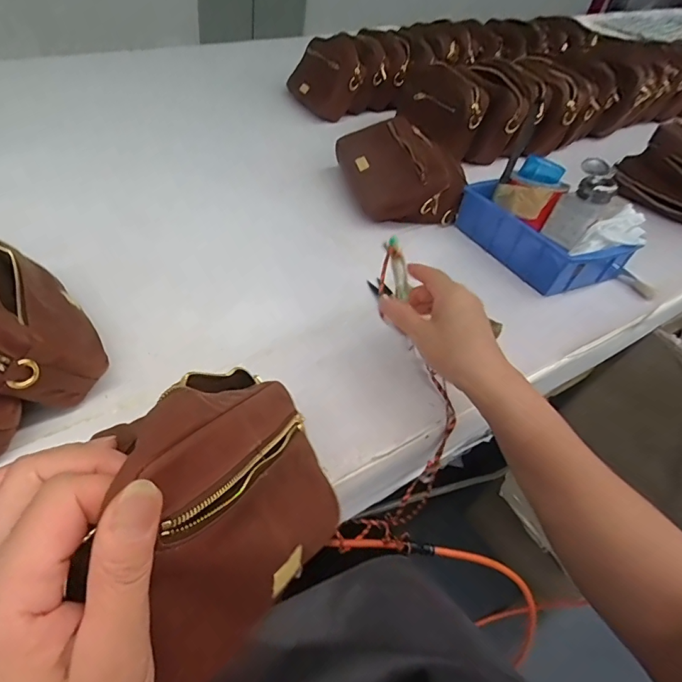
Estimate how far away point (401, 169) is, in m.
0.640
